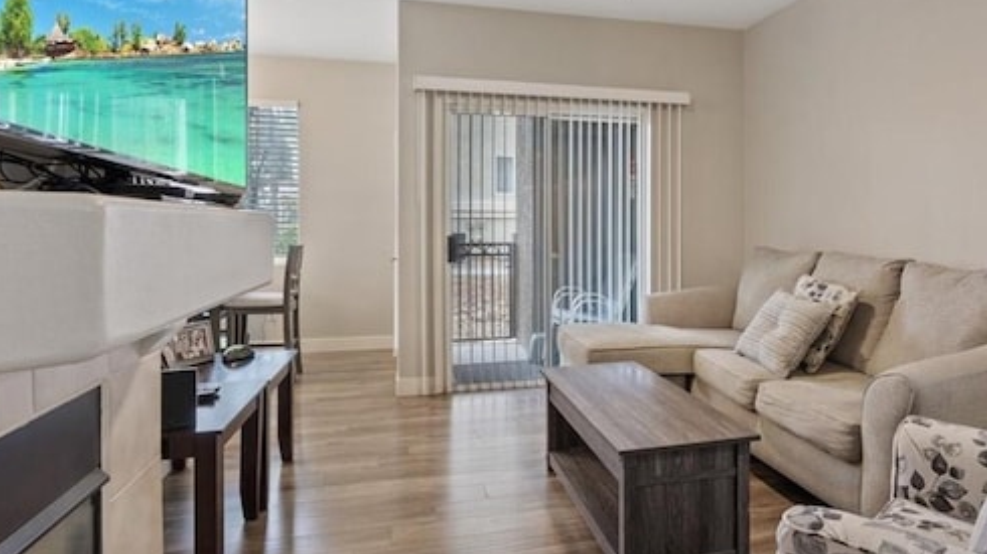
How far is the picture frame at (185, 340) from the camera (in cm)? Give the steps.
Edge pixels: (162, 350), (214, 350)
Physical size ≈ 21.6 cm
Size in the image = 214 - 162 = 52 px
Focal length ≈ 590 px
Depth = focal length * physical size / size in the image = 590 * 21.6 / 52 = 245.1 cm
